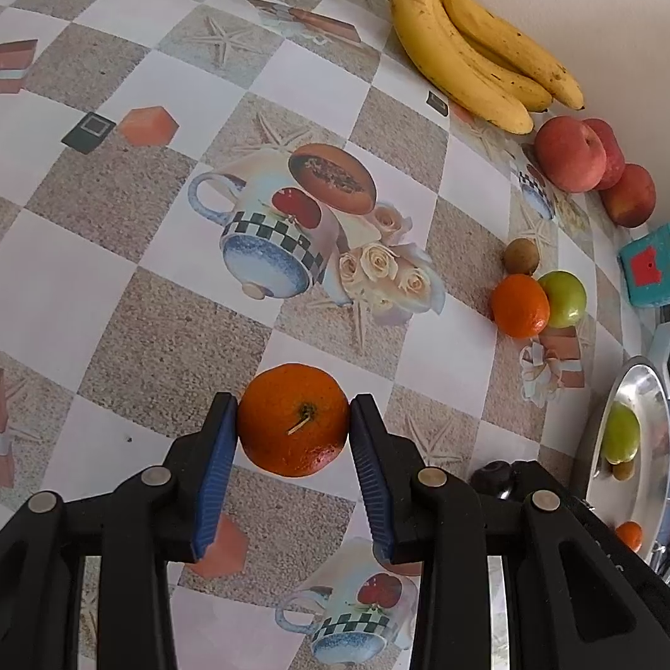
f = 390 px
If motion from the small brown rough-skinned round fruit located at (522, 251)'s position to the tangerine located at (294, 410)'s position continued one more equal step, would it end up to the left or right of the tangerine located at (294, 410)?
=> left
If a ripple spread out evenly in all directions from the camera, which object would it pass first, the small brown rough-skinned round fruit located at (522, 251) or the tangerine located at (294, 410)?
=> the tangerine
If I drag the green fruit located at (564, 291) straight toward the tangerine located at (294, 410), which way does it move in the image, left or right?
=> left
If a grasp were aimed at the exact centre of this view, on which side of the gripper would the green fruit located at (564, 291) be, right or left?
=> right
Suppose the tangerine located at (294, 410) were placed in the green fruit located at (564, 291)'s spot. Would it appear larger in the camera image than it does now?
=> no
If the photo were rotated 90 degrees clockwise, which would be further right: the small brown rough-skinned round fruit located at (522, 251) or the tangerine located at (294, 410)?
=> the small brown rough-skinned round fruit
